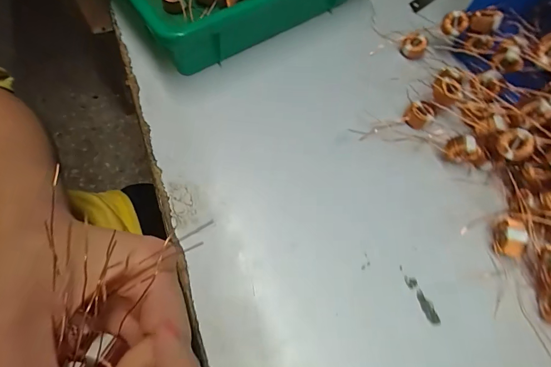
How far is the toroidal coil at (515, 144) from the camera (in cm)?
24.3
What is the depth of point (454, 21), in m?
0.31
